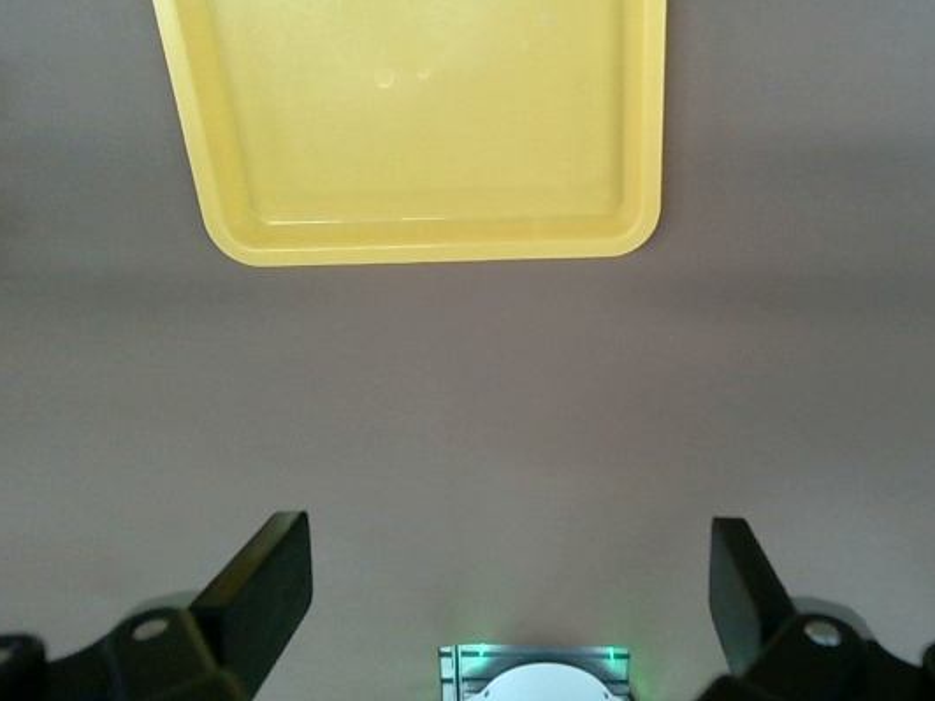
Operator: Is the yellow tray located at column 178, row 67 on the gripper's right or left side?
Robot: Left.
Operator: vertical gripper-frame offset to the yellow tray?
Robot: 16.9 cm up.
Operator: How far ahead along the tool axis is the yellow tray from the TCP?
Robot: 31.4 cm.
